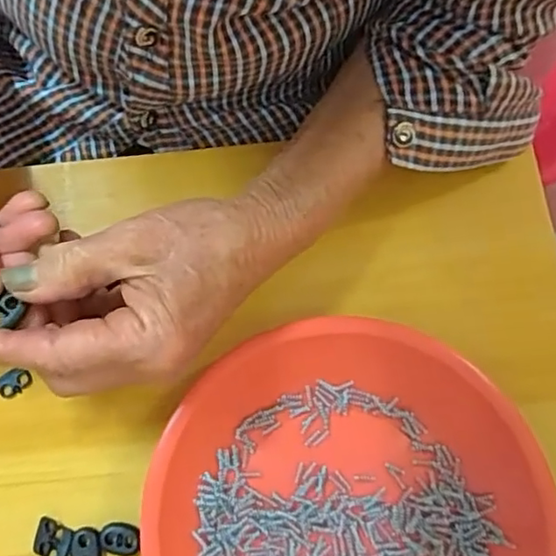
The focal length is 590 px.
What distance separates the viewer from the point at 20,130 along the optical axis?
0.365 metres

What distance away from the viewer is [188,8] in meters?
0.269

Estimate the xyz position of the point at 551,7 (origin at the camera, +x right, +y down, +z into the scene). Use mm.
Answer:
(138, -139, 316)

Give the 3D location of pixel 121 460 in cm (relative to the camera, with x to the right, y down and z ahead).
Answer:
(-8.5, 9.8, 30.9)

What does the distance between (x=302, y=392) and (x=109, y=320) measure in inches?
4.94

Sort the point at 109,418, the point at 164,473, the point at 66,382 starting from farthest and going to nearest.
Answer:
1. the point at 109,418
2. the point at 164,473
3. the point at 66,382

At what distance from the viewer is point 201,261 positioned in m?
0.246

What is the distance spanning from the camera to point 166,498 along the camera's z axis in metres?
0.286

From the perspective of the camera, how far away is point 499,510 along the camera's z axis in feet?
1.013

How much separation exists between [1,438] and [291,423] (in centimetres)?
15.6

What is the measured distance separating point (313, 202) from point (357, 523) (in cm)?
16.4

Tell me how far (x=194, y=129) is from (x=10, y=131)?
0.123 metres

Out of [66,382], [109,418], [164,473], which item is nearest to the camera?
[66,382]

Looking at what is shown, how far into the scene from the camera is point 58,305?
0.266 metres

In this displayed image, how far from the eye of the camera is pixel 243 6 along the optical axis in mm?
273

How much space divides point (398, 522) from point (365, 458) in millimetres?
34

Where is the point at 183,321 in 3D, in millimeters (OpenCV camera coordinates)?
(-39, 18, 238)

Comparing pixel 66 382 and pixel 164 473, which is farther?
pixel 164 473

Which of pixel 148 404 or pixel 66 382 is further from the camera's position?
pixel 148 404

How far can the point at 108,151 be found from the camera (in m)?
0.366

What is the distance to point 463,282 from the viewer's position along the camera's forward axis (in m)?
0.347

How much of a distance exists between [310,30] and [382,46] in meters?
0.040
